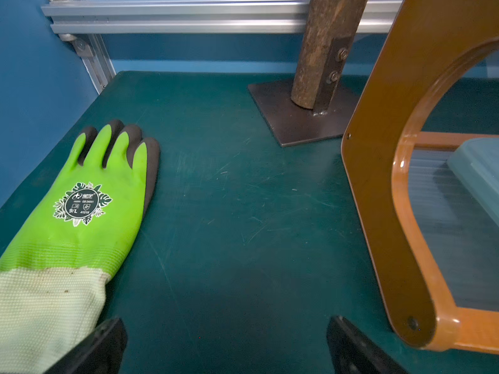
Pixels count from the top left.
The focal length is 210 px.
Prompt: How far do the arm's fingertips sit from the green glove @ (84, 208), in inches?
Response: 6.3 inches

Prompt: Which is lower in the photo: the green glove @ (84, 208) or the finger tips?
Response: the finger tips

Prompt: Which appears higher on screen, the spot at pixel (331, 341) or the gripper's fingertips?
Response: the gripper's fingertips

